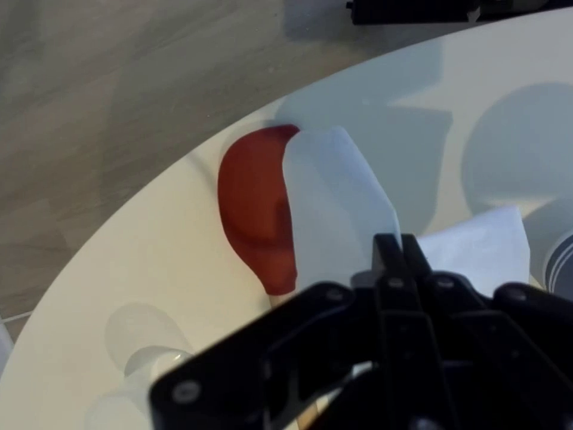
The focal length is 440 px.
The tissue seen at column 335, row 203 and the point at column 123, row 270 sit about 0.209 metres from each other.
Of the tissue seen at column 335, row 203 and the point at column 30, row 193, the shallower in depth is the tissue seen at column 335, row 203.
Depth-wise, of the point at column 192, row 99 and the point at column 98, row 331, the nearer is the point at column 98, row 331.
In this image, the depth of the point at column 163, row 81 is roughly 1.108 metres.
